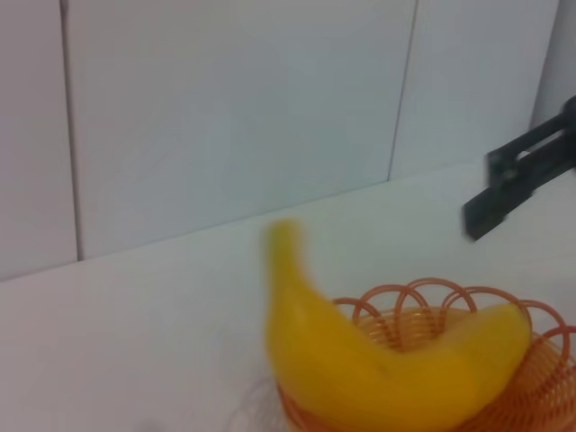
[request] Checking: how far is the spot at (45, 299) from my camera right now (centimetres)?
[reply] 37.2
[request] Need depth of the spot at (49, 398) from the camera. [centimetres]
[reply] 28.6
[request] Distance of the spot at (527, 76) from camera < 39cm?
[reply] nope
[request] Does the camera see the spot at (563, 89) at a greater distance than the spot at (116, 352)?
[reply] yep
